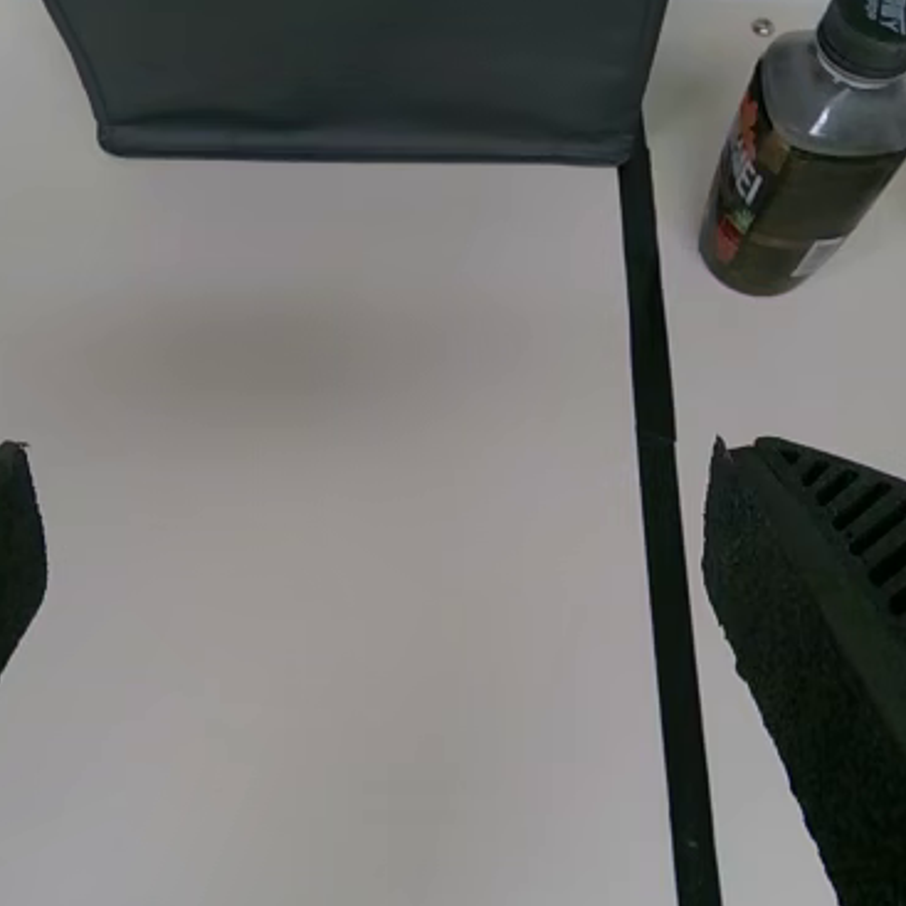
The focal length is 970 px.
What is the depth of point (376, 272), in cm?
51.3
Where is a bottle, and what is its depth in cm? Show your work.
Pixel: (823, 134)
Edges: (741, 102), (899, 166)
Span in pixels = √((899 − 741)² + (166 − 102)²) = 170 px
True span ≈ 7.2 cm
Depth = focal length × true span / span in pixels = 970 × 7.2 / 170 = 41.1 cm
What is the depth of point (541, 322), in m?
0.502
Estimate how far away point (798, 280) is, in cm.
49.5
